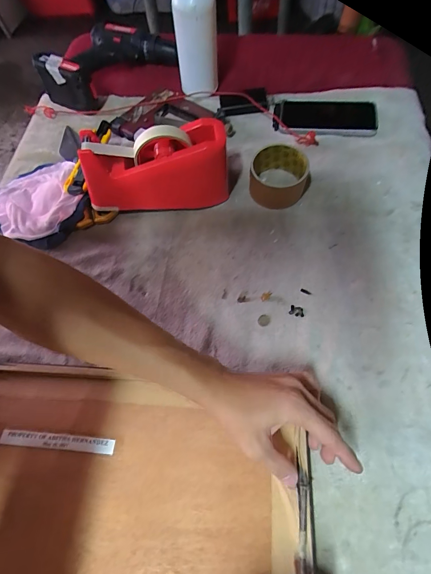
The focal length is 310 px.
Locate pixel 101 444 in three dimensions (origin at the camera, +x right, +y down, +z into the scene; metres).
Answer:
(-0.122, 0.169, 0.335)

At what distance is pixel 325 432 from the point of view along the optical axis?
0.886 ft

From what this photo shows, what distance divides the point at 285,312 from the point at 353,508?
214 mm

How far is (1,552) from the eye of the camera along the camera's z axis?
0.296 metres

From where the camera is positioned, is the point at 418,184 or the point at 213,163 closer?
the point at 213,163

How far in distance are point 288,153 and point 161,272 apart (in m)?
0.259

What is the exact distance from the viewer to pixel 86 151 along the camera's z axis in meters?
0.393

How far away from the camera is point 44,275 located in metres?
0.257

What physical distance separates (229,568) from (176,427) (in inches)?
5.07

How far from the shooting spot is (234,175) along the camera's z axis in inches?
20.24

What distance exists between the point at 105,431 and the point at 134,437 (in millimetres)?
33

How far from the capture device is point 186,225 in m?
0.472

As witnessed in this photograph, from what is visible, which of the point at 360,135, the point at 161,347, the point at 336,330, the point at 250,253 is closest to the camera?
the point at 161,347

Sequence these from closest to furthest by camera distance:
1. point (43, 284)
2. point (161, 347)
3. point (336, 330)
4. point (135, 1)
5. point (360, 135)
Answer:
point (43, 284), point (161, 347), point (336, 330), point (360, 135), point (135, 1)

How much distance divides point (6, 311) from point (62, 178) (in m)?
0.323

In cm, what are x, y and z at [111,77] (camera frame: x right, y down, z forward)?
(-20.5, -41.2, 61.4)

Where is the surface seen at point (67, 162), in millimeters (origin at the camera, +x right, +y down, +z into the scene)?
(-248, -208, 521)

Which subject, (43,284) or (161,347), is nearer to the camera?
(43,284)

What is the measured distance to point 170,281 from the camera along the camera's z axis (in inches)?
17.12

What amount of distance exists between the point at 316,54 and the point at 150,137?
432 millimetres

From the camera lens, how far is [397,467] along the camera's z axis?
32.0 centimetres

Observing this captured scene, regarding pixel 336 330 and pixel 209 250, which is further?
pixel 209 250

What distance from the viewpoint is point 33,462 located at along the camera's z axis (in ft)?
1.079
